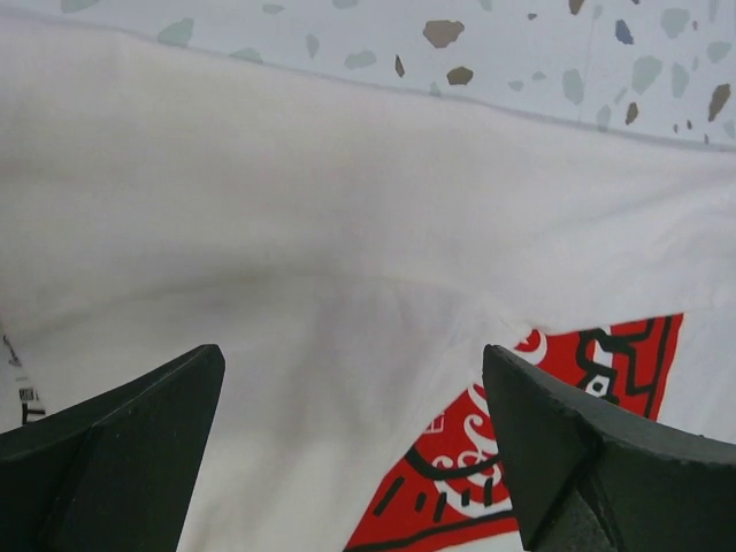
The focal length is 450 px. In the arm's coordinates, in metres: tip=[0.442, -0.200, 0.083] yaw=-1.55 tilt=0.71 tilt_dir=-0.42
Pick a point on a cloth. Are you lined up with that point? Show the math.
Cloth: at (349, 235)
Where the gripper would land if it went straight down: (306, 304)
Gap right in the picture ≈ 0.020 m
Gap up in the picture ≈ 0.032 m
Picture right, in the arm's axes = (cos(yaw), sin(yaw)) = (cos(-1.55), sin(-1.55)) = (0.021, -1.000)
Picture up, in the arm's axes = (-sin(yaw), cos(yaw)) = (1.000, 0.021)
Move = gap right × picture right + gap up × picture up = 0.020 × (0.021, -1.000) + 0.032 × (1.000, 0.021) = (0.032, -0.019) m
New position = tip + move = (0.442, -0.200) + (0.032, -0.019) = (0.474, -0.219) m
Length of the move = √(0.032² + (-0.019)²) = 0.037 m
Lined up (within 0.02 m)? 0.037 ≥ 0.02, so no
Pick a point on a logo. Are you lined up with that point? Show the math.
Logo: at (443, 497)
Where the gripper would land if it went straight down: (306, 304)
Gap right in the picture ≈ 0.080 m
Gap up in the picture ≈ -0.130 m
Picture right, in the arm's axes = (cos(yaw), sin(yaw)) = (cos(-1.55), sin(-1.55)) = (0.021, -1.000)
Picture up, in the arm's axes = (-sin(yaw), cos(yaw)) = (1.000, 0.021)
Move = gap right × picture right + gap up × picture up = 0.080 × (0.021, -1.000) + (-0.130) × (1.000, 0.021) = (-0.128, -0.083) m
New position = tip + move = (0.442, -0.200) + (-0.128, -0.083) = (0.314, -0.283) m
Length of the move = √((-0.128)² + (-0.083)²) = 0.153 m
Lined up (within 0.02 m)? 0.153 ≥ 0.02, so no
